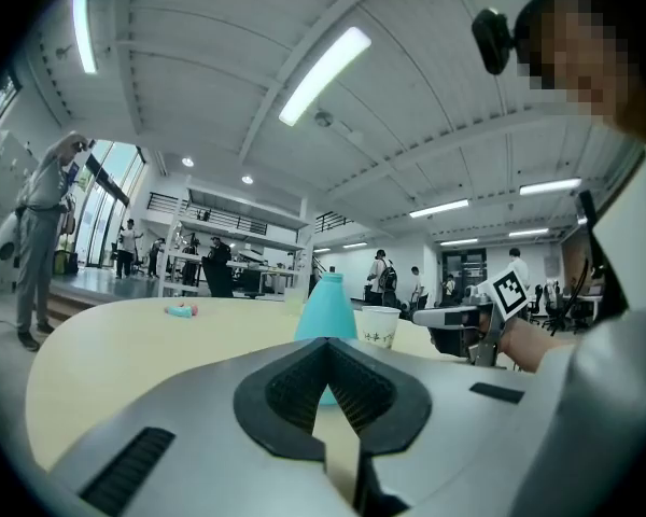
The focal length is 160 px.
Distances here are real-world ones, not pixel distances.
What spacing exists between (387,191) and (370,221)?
53.92 inches

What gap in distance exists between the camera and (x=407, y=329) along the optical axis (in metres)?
0.477

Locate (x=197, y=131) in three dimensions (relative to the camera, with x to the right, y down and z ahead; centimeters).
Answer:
(-196.6, -200.2, 178.4)

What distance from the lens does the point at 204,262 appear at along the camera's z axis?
4.352ft

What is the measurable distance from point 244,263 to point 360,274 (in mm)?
4260

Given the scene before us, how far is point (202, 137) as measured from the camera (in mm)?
1914

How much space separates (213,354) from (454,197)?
425.3cm

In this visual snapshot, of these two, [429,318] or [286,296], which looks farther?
[286,296]

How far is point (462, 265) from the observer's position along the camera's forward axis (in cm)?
483.3

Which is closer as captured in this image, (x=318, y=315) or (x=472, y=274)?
(x=318, y=315)

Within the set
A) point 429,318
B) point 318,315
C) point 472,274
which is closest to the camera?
point 318,315

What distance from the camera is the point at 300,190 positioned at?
313.8 centimetres

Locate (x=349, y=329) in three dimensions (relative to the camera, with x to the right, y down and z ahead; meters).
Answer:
(0.028, 0.076, 0.164)

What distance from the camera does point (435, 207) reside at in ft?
8.788

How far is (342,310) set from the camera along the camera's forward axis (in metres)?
0.169

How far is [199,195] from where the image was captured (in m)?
1.831

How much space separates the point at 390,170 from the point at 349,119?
1034mm

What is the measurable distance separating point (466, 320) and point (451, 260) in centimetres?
663.6

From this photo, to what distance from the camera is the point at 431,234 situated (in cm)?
495.2

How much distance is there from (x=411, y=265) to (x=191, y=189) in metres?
5.497

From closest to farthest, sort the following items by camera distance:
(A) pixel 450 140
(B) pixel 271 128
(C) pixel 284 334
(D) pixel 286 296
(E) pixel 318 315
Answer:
1. (E) pixel 318 315
2. (C) pixel 284 334
3. (D) pixel 286 296
4. (A) pixel 450 140
5. (B) pixel 271 128

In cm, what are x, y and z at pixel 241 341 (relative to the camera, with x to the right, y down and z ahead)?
(-15.5, 15.9, 27.0)
